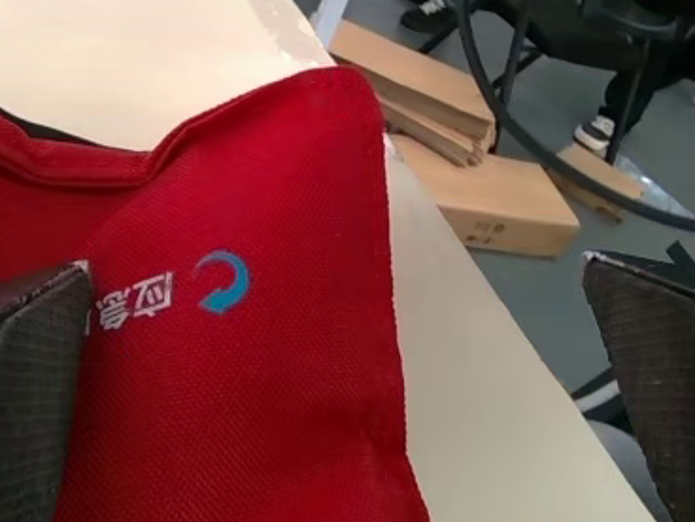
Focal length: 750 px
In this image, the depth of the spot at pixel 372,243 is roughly 0.102 metres.
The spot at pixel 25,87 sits 0.202 metres from the camera.
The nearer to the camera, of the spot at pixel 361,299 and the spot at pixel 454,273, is the spot at pixel 361,299.
